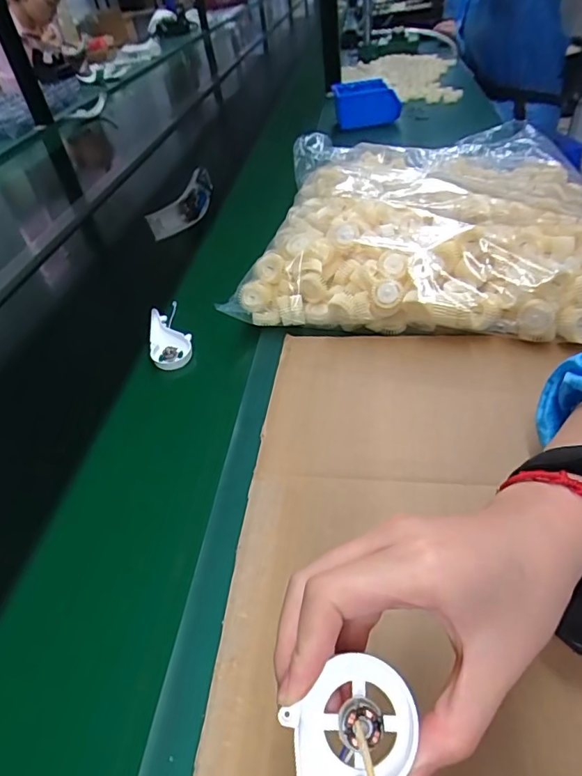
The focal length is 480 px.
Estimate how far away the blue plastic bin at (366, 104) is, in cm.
96.5
